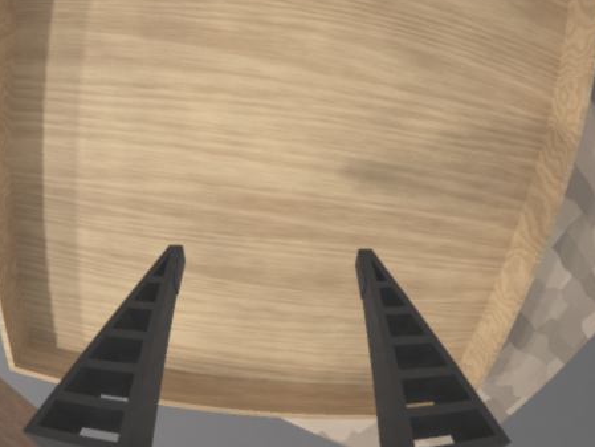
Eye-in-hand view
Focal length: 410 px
Looking at the surface at (518, 407) and the surface at (367, 235), the camera sits closer to the surface at (367, 235).
Depth comparison of the surface at (257, 297) and the surface at (159, 17): the farther is the surface at (257, 297).
The photo places the surface at (443, 218) at a depth of 223 millimeters.
For the surface at (281, 297) versus the tray at (268, 125), closer to the camera is the tray at (268, 125).
The depth of the surface at (89, 56) is 169 millimeters.
